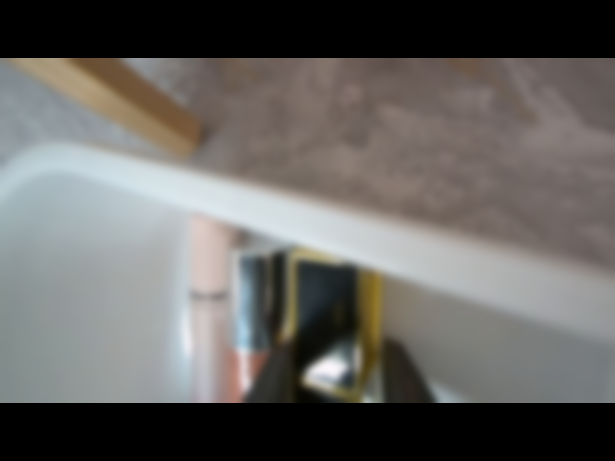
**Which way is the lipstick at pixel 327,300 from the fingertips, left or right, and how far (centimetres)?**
left: 0.9 cm

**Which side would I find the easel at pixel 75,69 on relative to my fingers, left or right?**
left

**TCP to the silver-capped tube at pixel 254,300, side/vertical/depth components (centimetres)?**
left: 3.3 cm, up: 1.6 cm, forward: 0.9 cm

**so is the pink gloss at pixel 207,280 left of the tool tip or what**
yes

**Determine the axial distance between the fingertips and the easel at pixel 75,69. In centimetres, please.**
2.5 cm

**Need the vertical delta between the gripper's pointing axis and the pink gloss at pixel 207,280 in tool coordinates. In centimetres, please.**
up: 1.4 cm

